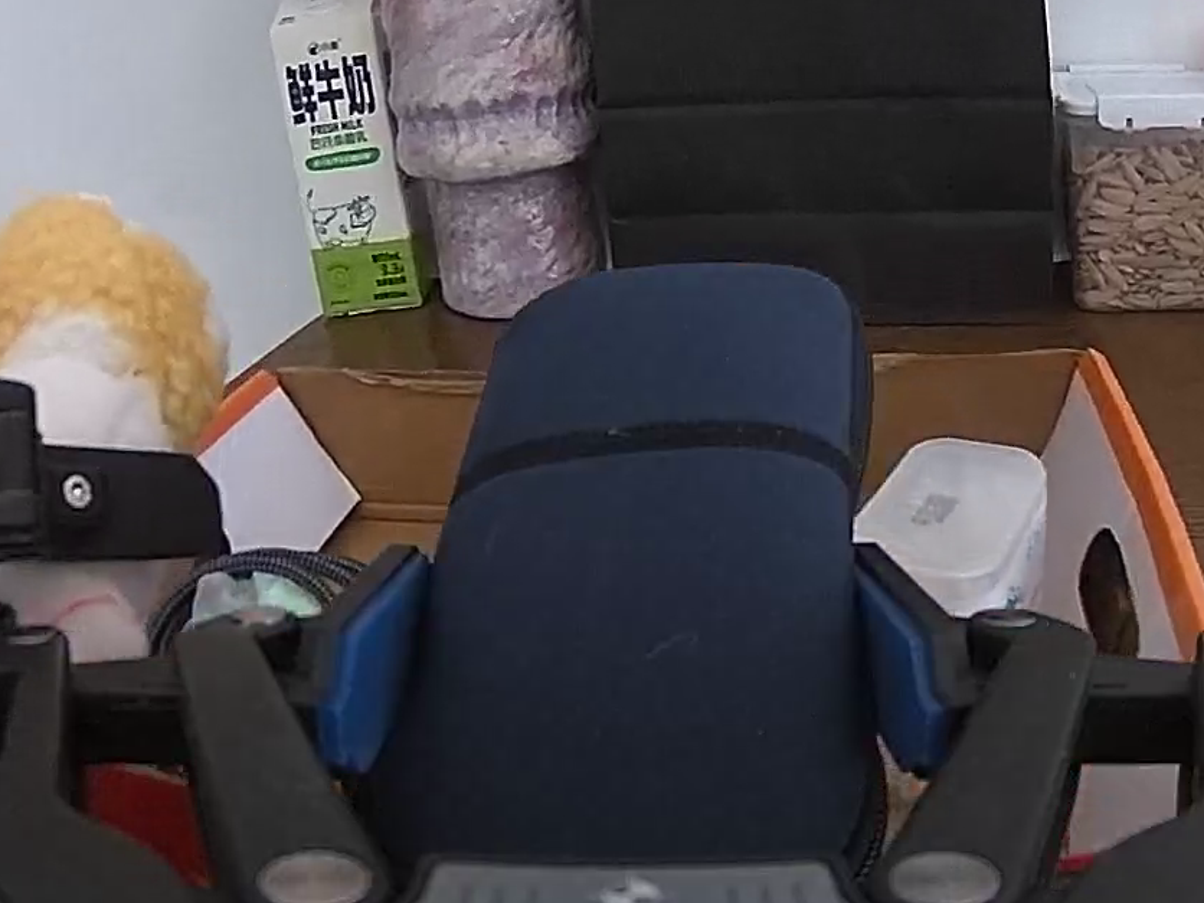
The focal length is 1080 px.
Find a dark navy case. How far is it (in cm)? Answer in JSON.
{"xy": [645, 540], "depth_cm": 12.7}
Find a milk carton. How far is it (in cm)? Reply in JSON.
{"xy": [344, 151], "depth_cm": 67.3}
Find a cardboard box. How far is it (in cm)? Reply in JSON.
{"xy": [1135, 496], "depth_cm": 27.5}
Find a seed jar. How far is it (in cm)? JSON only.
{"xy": [1149, 195], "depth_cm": 52.9}
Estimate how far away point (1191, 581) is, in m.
0.225
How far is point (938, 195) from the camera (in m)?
0.559
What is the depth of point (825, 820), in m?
0.102
